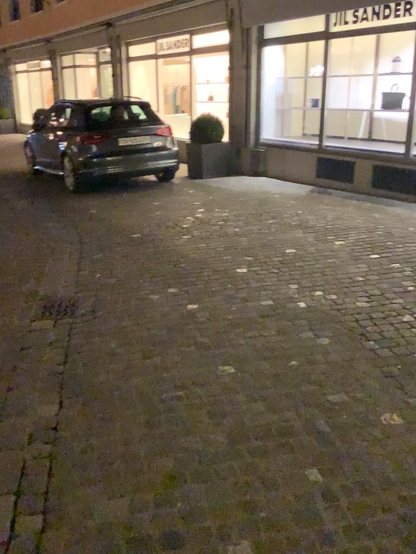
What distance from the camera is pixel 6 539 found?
1897 millimetres

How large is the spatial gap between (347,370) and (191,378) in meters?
0.80

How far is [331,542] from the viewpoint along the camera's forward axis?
182cm

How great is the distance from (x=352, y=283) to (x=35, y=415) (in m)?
2.48

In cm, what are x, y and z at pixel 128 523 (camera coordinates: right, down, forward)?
(-27, 83, 194)

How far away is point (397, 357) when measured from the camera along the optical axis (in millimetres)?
3047

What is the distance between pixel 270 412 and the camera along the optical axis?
256 cm

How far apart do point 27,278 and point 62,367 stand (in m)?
1.71

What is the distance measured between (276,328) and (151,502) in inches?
64.3

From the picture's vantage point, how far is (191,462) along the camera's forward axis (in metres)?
2.24

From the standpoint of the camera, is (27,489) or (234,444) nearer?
(27,489)

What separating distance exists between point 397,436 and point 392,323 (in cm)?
122

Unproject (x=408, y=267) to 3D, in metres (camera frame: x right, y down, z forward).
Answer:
(1.58, -0.07, 4.43)

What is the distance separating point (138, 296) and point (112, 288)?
0.30m

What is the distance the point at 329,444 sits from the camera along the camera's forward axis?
7.62 feet

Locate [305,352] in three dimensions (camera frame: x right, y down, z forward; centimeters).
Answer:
(54, 42, 313)

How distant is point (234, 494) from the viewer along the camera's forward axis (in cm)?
205

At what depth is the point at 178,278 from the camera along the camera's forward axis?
176 inches

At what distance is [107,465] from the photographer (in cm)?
225
